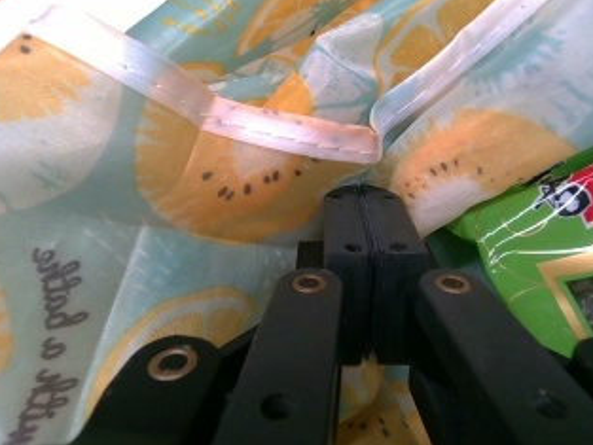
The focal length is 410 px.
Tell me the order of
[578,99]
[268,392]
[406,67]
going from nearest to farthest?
1. [268,392]
2. [578,99]
3. [406,67]

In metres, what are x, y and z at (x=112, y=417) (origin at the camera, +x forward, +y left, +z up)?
(0.053, 0.023, -0.024)

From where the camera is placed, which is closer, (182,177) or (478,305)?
(478,305)

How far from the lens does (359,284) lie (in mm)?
78

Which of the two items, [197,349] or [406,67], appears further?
[406,67]

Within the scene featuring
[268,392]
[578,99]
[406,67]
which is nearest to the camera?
[268,392]

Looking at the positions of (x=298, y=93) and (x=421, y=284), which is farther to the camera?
(x=298, y=93)

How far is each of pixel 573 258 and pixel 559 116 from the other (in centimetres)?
2.8

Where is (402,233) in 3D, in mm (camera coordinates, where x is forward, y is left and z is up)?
(81, -21, -2)

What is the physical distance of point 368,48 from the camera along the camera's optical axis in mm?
106

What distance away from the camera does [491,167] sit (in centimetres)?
9.1

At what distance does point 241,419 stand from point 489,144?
78mm

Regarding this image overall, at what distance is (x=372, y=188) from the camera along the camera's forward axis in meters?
0.100

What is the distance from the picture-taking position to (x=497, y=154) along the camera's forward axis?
0.298ft

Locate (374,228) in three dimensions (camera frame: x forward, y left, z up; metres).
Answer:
(0.084, -0.016, -0.001)

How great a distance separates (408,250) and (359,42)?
0.199ft

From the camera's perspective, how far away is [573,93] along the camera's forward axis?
7.4 centimetres

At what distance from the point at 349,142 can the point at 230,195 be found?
3.4cm

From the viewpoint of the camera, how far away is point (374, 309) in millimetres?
79

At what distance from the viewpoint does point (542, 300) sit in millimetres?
70

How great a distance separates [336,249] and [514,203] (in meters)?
0.039

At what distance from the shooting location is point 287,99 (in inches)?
4.05
